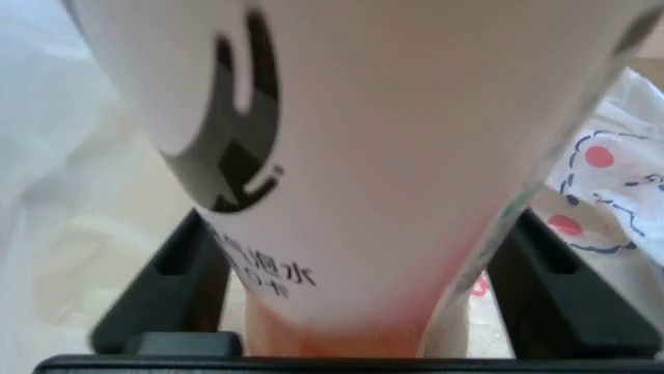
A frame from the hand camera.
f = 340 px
| distance camera to point (71,81) (centimeters) | 11.2 |
| distance camera to point (565,309) (centimeters) | 6.9 |
| distance camera to point (597,224) (centimeters) | 15.0 |
| distance camera to point (59,243) (centimeters) | 12.1 |
| distance camera to point (56,293) (centimeters) | 12.0 |
| distance camera to point (647,203) (centimeters) | 13.7 |
| point (582,198) observed depth (centimeters) | 15.6 |
| d(point (71,81), point (59,243)) (centimeters) | 5.8 |
